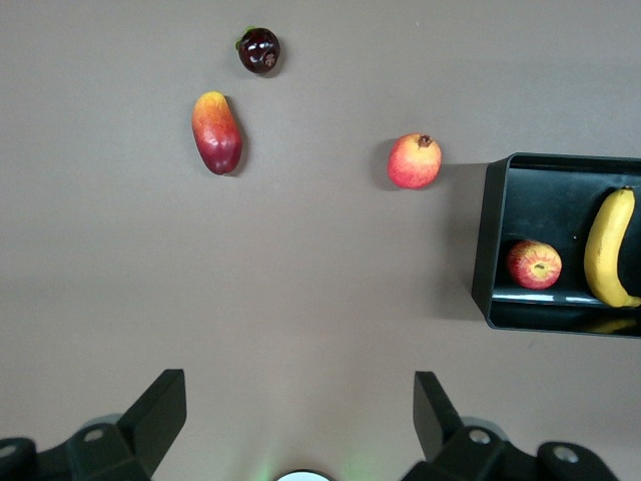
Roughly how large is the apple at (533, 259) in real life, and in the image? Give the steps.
Real size ≈ 7.0 cm
Edges: (533, 241), (533, 289)
Apparent size = 289 - 241 = 48 px
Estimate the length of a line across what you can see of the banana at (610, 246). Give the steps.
Real size ≈ 17.1 cm
Edges: (608, 195), (613, 306)
Apparent size = √((613 - 608)² + (306 - 195)²) = 111 px
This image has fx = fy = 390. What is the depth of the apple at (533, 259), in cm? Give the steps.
Distance from the camera = focal length × real size / apparent size = 390 × 7.0 / 48 = 56.9 cm
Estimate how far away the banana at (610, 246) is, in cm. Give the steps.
Distance from the camera = focal length × real size / apparent size = 390 × 17.1 / 111 = 60.1 cm
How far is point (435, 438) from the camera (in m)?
0.121
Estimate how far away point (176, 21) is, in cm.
58.9
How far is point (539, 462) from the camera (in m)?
0.098
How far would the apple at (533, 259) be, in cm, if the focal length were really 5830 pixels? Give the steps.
Distance from the camera = focal length × real size / apparent size = 5830 × 7.0 / 48 = 850.2 cm
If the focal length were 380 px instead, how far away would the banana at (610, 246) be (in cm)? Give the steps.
Distance from the camera = focal length × real size / apparent size = 380 × 17.1 / 111 = 58.5 cm
